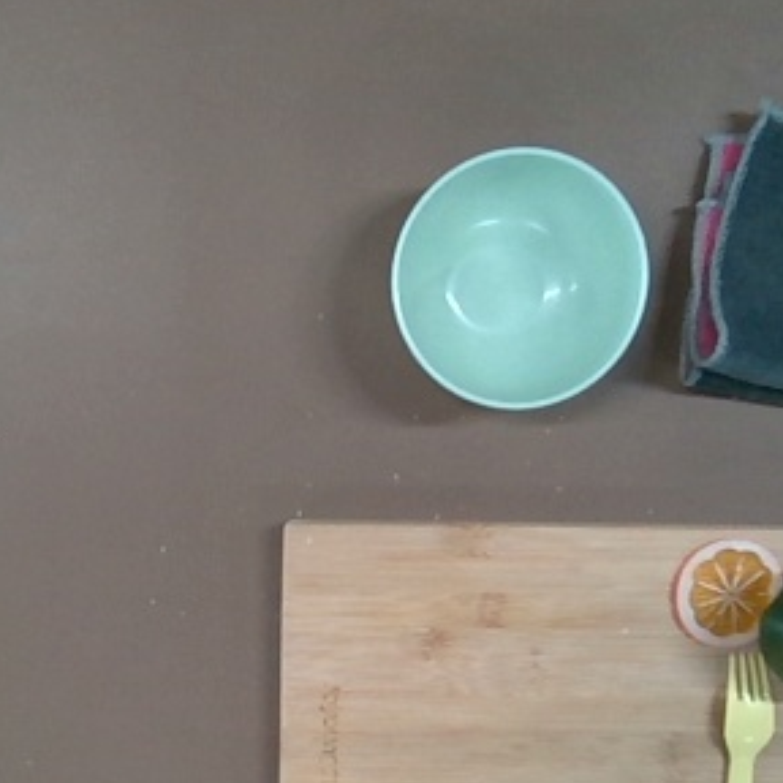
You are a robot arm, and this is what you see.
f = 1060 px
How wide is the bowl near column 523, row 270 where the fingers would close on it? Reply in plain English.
0.118 meters or so.
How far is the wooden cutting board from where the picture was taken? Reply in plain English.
I'd estimate 0.562 meters.
